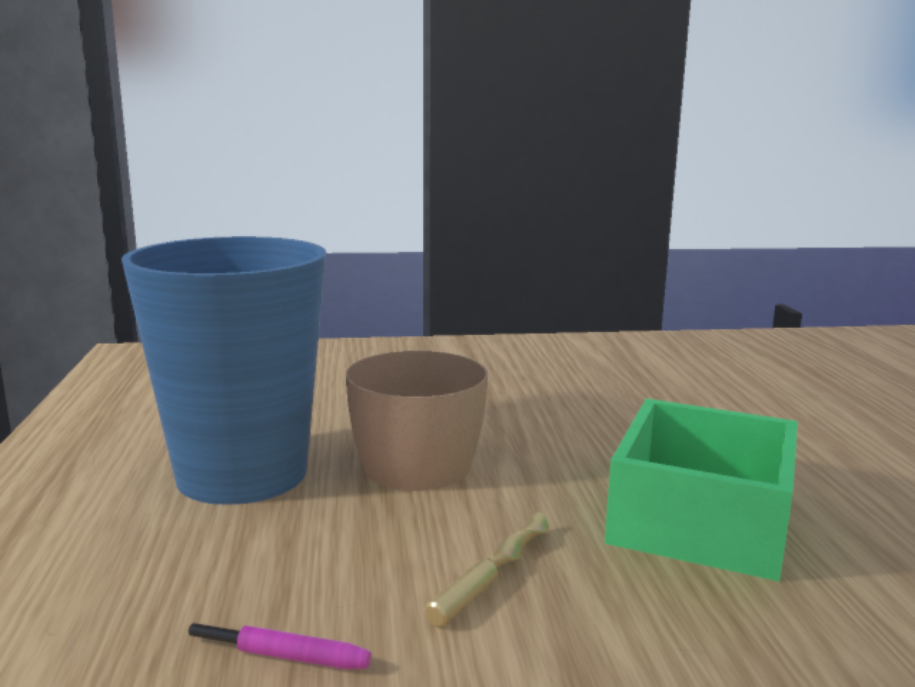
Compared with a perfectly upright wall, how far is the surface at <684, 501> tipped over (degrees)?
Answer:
approximately 0 deg
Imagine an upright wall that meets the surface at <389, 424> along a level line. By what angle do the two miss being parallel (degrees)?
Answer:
approximately 5 deg
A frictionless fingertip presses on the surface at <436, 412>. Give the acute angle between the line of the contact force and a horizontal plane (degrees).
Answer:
approximately 3 deg
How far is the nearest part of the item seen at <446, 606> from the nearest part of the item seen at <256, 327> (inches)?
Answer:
approximately 4in
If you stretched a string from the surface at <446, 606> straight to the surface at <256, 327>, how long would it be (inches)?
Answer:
approximately 5in
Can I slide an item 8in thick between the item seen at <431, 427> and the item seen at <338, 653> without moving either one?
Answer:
no
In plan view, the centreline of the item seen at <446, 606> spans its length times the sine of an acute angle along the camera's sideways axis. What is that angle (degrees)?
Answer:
approximately 33 deg
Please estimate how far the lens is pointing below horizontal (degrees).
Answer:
approximately 17 deg
